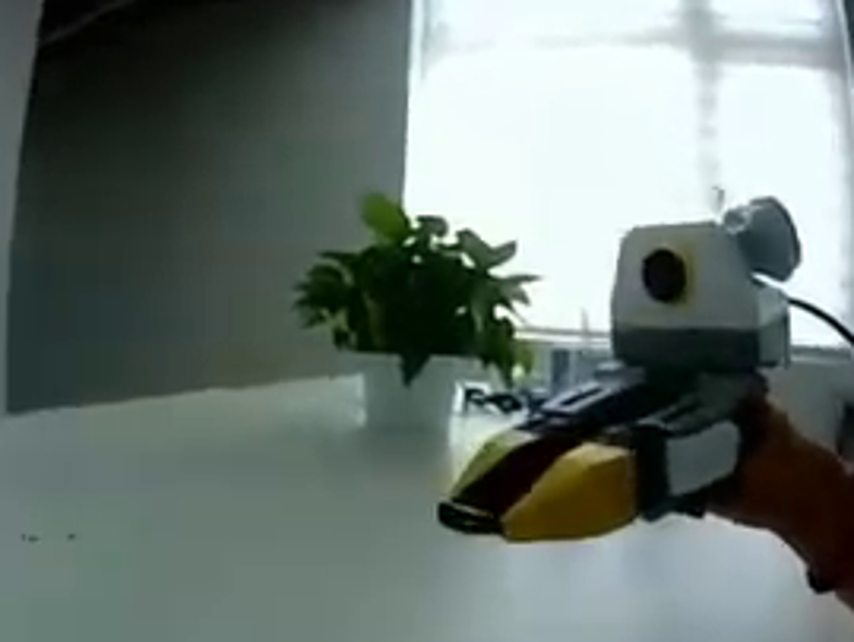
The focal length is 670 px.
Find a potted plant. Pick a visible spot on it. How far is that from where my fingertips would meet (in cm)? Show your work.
Where the fingertips would meet: pixel (346, 634), depth ≈ 12.4 cm
Potted plant: pixel (425, 302), depth ≈ 95.4 cm
Ahead = object depth - fingertip depth = 95.4 - 12.4 = 83.0 cm
Right of the fingertips ≈ 9.7 cm
Down from the fingertips ≈ -15.8 cm
Total distance = sqrt(ahead^2 + right^2 + down^2) = sqrt(83.0^2 + 9.7^2 + (-15.8)^2) = 85.0 cm
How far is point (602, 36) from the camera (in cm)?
221.2
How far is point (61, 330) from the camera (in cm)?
339.5
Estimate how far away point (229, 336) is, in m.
2.91
